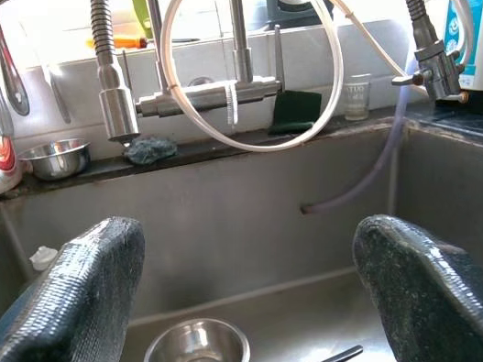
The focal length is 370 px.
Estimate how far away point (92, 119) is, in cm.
46.4
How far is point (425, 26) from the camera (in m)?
0.329
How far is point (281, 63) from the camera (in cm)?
46.6
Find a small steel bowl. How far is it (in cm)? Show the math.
Location: (60, 159)
Edges: (32, 166), (88, 152)
Size in the image = sqrt((88 - 32)^2 + (166 - 152)^2) = 58 px
True size: about 6.5 cm
Depth = focal length * true size / size in the image = 370 * 6.5 / 58 = 41.5 cm
